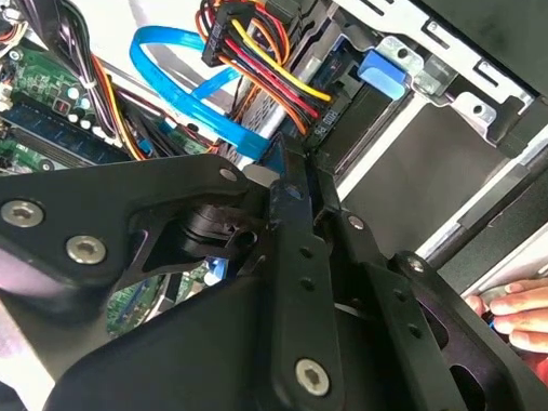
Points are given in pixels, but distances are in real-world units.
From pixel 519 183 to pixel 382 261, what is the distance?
7.6cm

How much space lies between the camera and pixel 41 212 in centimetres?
7.4

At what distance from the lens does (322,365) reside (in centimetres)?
6.9

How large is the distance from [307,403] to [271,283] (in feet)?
0.084

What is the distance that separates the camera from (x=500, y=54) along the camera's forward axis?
0.128 meters

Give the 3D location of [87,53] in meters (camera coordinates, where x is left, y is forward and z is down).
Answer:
(0.100, 0.224, -0.081)

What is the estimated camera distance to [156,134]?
0.864 feet

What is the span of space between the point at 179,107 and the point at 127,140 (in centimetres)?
11.7

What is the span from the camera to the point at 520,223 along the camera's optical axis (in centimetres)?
16.2

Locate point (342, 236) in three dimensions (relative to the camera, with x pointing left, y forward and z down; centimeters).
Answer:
(-1.9, 12.3, 0.9)

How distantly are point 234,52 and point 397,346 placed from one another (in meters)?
0.115

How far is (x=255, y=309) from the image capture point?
0.083 meters

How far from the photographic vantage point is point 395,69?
145mm

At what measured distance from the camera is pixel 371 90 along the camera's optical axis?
155mm

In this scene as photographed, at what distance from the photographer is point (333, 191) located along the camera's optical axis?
0.144 metres

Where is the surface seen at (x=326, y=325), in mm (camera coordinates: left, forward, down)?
(-9, 77, 21)

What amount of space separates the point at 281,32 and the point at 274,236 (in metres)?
0.123

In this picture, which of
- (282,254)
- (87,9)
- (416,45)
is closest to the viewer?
(282,254)

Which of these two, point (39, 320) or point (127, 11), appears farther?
point (127, 11)

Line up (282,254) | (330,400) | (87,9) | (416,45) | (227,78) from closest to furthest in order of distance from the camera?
(330,400) < (282,254) < (416,45) < (227,78) < (87,9)

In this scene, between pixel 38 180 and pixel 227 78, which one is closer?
pixel 38 180

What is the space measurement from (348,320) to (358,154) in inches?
3.60

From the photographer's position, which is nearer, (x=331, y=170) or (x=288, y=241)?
(x=288, y=241)
